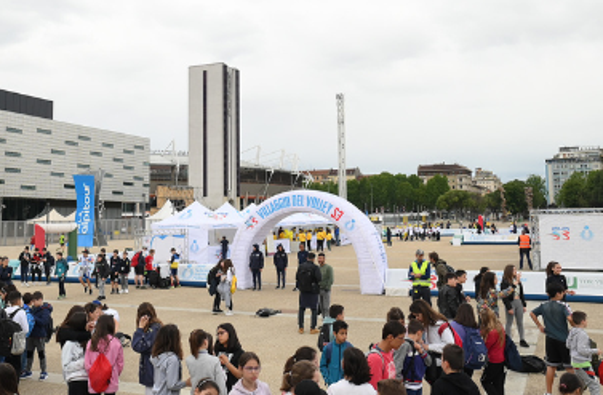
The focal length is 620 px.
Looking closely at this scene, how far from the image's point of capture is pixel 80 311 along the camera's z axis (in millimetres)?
7509

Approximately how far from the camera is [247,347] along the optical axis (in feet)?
41.6

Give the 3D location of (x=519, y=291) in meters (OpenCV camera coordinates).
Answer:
(4.17, 1.80, 12.79)

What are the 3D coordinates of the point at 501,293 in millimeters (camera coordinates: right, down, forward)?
(3477, 1668, 11580)

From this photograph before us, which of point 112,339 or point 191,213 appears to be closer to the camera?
point 112,339

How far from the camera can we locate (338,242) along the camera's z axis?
49.2 m

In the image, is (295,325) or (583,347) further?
(295,325)

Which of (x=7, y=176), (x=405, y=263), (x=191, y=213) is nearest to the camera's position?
(x=191, y=213)

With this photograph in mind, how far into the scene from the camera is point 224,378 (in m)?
6.02

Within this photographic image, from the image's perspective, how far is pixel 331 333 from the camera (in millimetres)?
7062

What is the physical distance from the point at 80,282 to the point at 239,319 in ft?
36.6

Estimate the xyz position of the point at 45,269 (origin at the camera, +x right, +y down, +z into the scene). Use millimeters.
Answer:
(-10840, 3055, 25248)

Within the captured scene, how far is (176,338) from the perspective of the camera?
6294mm

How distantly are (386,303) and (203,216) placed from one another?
11429mm

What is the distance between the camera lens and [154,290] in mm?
23628

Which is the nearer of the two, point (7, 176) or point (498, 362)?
point (498, 362)

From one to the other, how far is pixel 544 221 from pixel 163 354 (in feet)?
68.2

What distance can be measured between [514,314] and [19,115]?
74.5 meters

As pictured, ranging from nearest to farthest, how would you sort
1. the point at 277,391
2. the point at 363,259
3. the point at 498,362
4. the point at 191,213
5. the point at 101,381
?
the point at 101,381, the point at 498,362, the point at 277,391, the point at 363,259, the point at 191,213

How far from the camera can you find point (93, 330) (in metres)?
7.03

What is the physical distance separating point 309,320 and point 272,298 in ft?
17.2

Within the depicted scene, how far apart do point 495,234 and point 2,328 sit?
50.3m

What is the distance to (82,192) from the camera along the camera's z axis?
1163 inches
